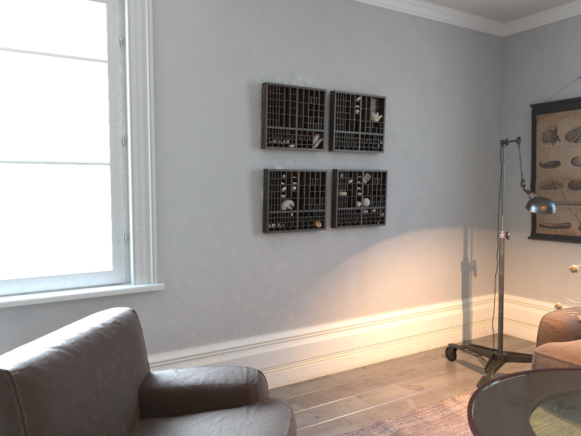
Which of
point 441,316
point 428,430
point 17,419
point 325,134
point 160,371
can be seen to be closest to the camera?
point 17,419

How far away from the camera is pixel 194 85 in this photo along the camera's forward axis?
2.99 meters

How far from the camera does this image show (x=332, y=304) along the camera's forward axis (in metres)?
3.60

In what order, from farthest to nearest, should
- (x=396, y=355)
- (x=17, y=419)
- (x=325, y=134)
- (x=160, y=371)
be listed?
(x=396, y=355) > (x=325, y=134) > (x=160, y=371) > (x=17, y=419)

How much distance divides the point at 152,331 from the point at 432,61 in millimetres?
2939

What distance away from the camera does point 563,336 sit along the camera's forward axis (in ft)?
9.65

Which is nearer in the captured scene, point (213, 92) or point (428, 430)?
point (428, 430)

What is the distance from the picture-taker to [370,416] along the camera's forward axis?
9.49ft

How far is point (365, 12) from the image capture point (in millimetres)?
3653

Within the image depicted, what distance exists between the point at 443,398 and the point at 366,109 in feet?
6.58

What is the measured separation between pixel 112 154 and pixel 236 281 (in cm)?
107

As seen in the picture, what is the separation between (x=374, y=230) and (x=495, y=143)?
1.58 meters

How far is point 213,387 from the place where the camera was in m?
2.04

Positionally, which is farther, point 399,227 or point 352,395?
point 399,227

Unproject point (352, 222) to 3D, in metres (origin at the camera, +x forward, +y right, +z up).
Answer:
(3.59, 0.44, -0.05)

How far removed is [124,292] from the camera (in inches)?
109

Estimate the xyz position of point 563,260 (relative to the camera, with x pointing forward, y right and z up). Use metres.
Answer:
(4.08, 2.21, -0.37)

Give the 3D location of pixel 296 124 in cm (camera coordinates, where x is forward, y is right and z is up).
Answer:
(330, 4, 59)

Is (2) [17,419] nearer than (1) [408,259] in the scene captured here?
Yes

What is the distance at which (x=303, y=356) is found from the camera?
11.3 feet

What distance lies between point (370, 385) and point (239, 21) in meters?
2.50

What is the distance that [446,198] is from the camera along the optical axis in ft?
13.7

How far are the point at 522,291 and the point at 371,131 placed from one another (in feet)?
6.77
